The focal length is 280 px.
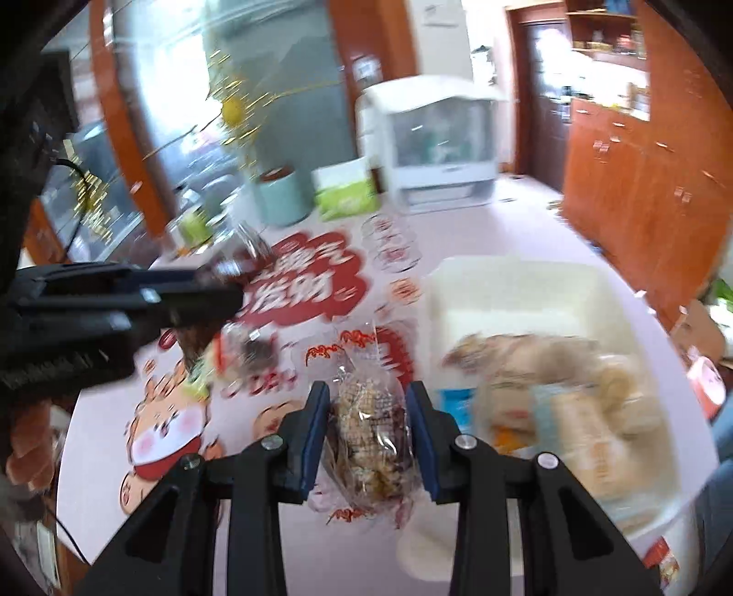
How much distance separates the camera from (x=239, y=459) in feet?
0.216

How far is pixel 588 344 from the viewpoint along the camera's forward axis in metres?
0.246

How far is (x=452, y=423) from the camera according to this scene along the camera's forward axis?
88 millimetres

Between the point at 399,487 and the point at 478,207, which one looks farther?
the point at 478,207

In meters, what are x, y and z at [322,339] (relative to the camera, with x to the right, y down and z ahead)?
(-0.061, 0.032, 0.373)

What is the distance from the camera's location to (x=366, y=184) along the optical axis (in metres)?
0.591

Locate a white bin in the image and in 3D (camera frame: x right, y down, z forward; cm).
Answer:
(513,294), at (18.9, -2.8, 32.7)

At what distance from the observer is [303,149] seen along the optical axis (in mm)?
622

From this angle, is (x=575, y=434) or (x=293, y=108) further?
(x=293, y=108)

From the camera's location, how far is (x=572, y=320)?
31.7 centimetres

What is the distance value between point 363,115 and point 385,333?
50.0 cm

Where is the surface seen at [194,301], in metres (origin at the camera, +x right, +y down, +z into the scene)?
(-0.073, -0.006, 0.103)

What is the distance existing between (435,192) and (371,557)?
62.2cm

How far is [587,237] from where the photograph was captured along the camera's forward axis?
1539 millimetres

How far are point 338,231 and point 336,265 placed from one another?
12.3 cm

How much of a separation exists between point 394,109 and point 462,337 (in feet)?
1.314

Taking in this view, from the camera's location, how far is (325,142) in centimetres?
62.0

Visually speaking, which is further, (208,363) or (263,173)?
(263,173)
